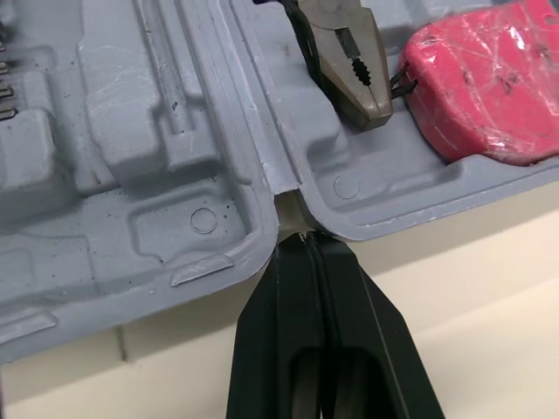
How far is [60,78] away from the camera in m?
0.105

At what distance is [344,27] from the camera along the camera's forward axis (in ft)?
0.363

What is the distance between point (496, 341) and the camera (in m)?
0.114

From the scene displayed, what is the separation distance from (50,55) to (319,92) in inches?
3.41

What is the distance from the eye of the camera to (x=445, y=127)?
0.108m

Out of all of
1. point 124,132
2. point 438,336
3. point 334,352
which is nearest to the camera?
point 334,352

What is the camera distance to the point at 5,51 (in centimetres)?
10.5

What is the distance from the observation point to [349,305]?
6.5 cm

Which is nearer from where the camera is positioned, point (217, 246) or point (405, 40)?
point (217, 246)

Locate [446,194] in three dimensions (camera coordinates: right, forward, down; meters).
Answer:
(0.047, 0.096, -0.005)

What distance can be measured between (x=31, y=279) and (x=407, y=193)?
11.1 centimetres

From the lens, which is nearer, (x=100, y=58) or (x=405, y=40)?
(x=100, y=58)

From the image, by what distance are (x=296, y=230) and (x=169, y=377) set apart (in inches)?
2.31

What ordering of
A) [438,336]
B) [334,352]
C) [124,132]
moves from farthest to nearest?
[438,336] → [124,132] → [334,352]

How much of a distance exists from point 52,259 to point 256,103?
0.072 meters

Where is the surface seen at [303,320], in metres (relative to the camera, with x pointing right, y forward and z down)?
(0.004, 0.062, 0.020)

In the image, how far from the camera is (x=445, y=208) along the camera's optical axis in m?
0.094

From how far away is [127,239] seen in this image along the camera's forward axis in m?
0.098

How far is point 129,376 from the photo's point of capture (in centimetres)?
10.1

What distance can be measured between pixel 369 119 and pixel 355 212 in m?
0.031

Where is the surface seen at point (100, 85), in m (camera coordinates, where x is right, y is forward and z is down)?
(-0.051, 0.096, -0.036)

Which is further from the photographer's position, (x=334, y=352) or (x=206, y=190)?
(x=206, y=190)

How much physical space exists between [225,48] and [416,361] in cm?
9.3
